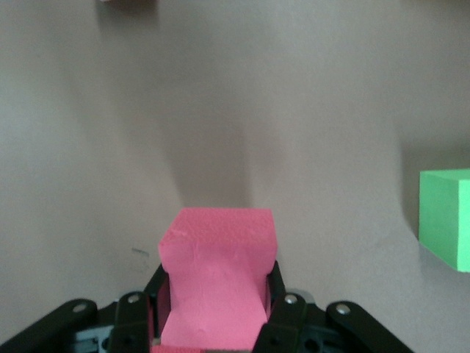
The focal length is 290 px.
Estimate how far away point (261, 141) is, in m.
0.26
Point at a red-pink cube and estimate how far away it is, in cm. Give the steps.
Pixel: (217, 284)
Opposite edges: (168, 276), (266, 279)
Span in the image = √((266 - 168)² + (279 - 276)²) = 98 px
Real span ≈ 4.8 cm
Distance = focal length · real span / span in the image = 290 · 4.8 / 98 = 14.2 cm
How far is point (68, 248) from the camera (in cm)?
31.2
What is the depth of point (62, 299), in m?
0.32
